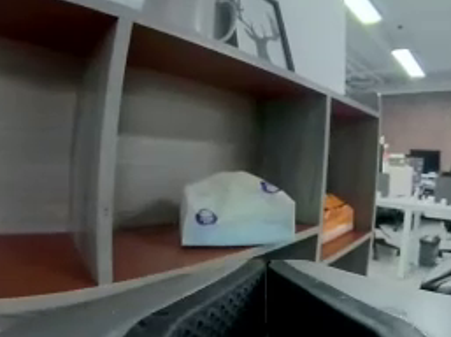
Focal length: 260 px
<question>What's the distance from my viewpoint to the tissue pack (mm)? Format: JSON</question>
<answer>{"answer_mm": 282}</answer>
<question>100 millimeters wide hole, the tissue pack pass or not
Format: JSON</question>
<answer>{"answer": true}</answer>
